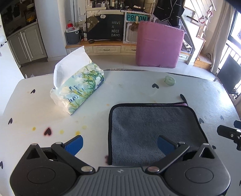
Prompt: Quick check: how far is the grey towel near <150, 129> from the floral tissue pack near <80, 92>? I need it in mm. Number only.
Response: 224

Prompt: Depth order question: does the grey towel near <150, 129> come after the point at <185, 85> going away from the camera? (yes/no)
Response: No

Prompt: Which one is closer to the lens, the floral tissue pack near <80, 92> or the point at <27, 86>, in this image?
Response: floral tissue pack near <80, 92>

Prompt: What's the distance between the point at <185, 85> and the point at <91, 82>? I need it in mm. Number only.
Response: 391

Prompt: Camera-to-point at <95, 70> range? I need it in mm. Number only.
Response: 334

Prompt: ok so the point at <132, 86> and the point at <91, 82>, which one is further away from the camera in this shot
Response: point at <132, 86>

